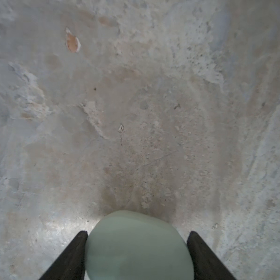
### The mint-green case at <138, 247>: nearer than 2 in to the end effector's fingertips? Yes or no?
yes

